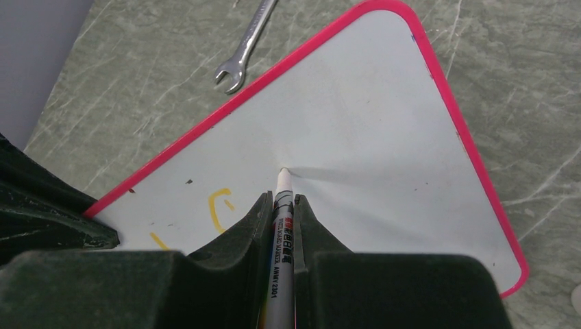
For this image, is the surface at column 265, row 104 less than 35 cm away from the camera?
yep
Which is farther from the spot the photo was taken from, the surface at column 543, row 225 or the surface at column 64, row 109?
the surface at column 64, row 109
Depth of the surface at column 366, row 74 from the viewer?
approximately 16.0 cm
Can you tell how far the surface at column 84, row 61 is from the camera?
approximately 50.1 cm
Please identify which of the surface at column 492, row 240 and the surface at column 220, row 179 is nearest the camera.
the surface at column 220, row 179
